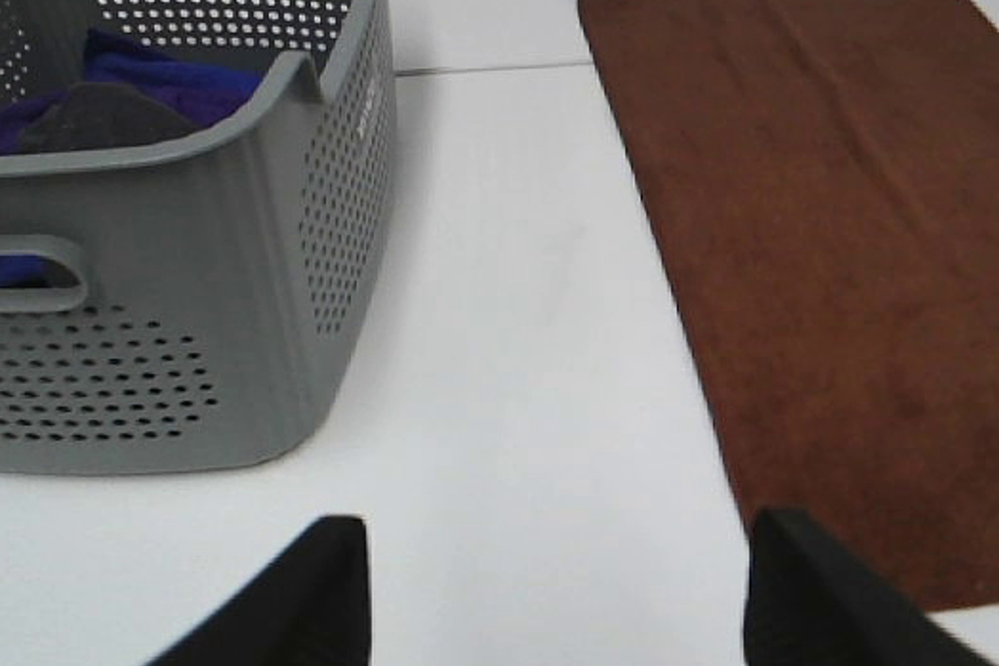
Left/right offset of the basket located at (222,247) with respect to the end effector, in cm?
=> Left: 12.1 centimetres.
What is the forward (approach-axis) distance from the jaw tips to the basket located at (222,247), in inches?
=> 9.5 inches.
